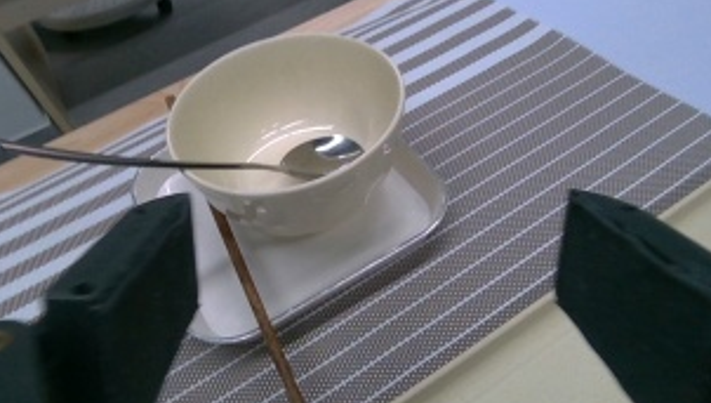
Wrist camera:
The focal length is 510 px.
- camera to the small white plate located at <403, 210> distance pls
(1) 11 inches
(2) 5 inches
- 1
- please estimate depth for the spoon located at <328, 149>
(1) 12 inches
(2) 8 inches
(3) 18 inches
(4) 5 inches
- 1
- distance from camera to the striped mat located at <556, 135>?
(1) 12 inches
(2) 23 inches
(3) 42 inches
- 1
- The bowl located at <297, 135> is it farther from camera than the chopstick located at <267, 328>?
(1) Yes
(2) No
- 1
